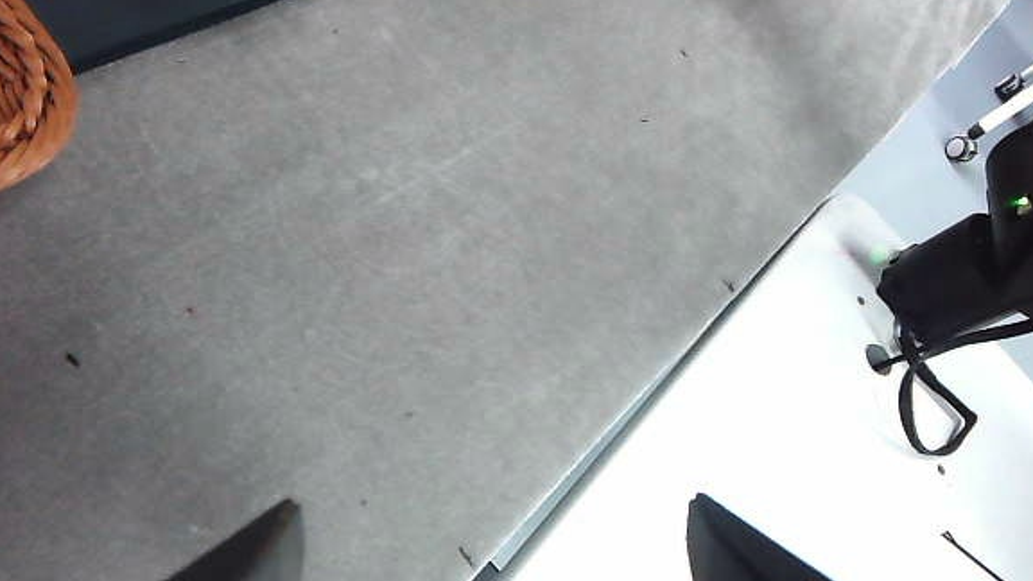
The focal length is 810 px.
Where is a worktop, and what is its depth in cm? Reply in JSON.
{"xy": [413, 251], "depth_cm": 35.9}
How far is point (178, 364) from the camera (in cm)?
29.5
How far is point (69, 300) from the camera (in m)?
0.286
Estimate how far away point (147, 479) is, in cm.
27.6
